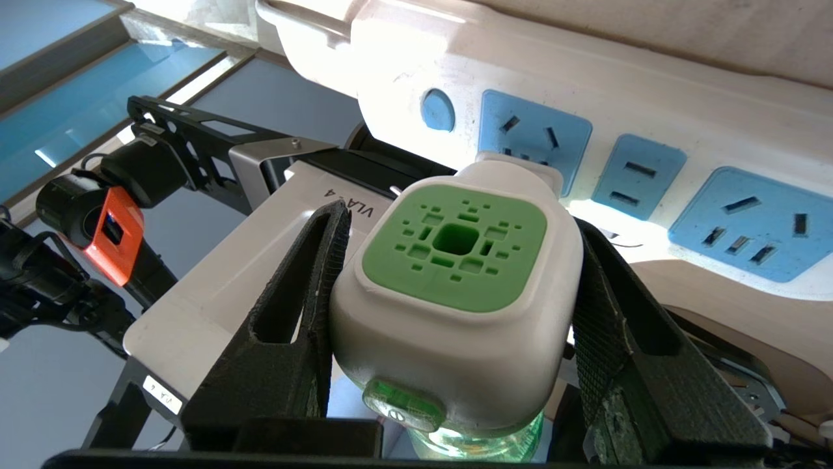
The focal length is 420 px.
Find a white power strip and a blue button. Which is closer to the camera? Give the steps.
White power strip: at (747, 122), depth ≈ 10.8 cm
Blue button: at (438, 108), depth ≈ 15.7 cm
Depths: 10.8 < 15.7
Closer: white power strip
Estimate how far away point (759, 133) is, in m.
0.107
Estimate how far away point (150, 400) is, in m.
0.331
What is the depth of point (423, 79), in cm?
15.4
